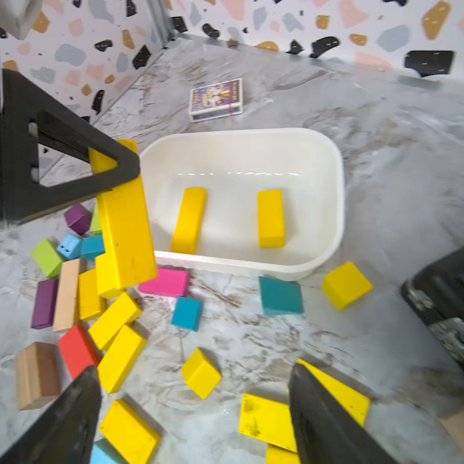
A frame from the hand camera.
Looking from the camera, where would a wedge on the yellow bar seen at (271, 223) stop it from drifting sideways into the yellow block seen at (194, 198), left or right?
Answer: left
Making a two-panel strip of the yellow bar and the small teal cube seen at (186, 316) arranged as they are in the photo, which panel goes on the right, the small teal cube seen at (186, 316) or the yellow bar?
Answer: the yellow bar
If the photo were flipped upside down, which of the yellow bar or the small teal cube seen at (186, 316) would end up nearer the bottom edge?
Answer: the yellow bar
